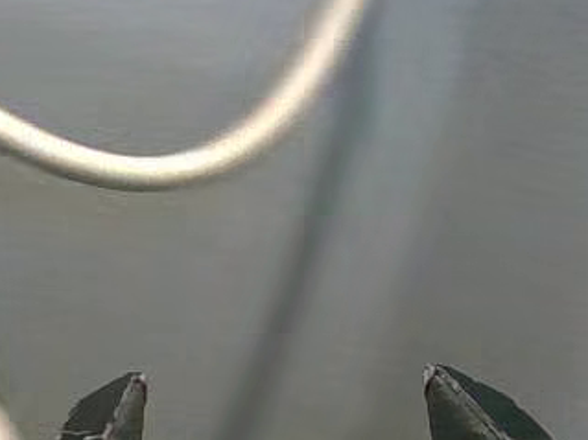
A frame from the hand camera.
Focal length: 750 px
Which sits in front relative to the camera, the spot at pixel (321, 365) or the spot at pixel (76, 65)?
The spot at pixel (76, 65).

distance camera the spot at pixel (233, 278)
56.5 centimetres.

How far back from the lens is the spot at pixel (476, 59)?
51.5 centimetres.

What is the depth value of the spot at pixel (435, 28)?
55.3 centimetres.

What depth does the camera see the spot at pixel (437, 102) at?
54.6 centimetres.

Guess how far the spot at pixel (410, 115) is from the lens.
57.3 centimetres.

For the log: distance between the spot at pixel (410, 115) and the spot at pixel (437, 102)?
3.1 centimetres.

